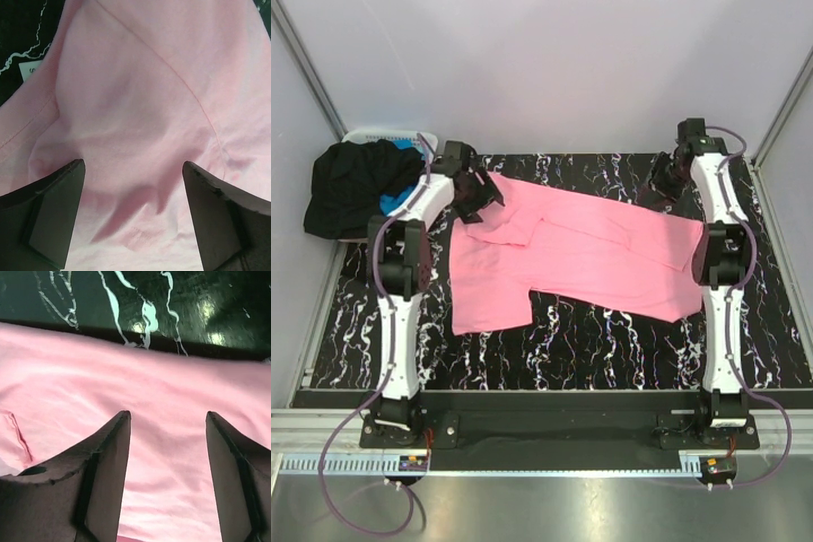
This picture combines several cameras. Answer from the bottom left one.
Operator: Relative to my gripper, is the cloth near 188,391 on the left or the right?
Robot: Right.
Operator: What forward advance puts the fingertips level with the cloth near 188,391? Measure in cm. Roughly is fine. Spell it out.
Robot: Four centimetres.
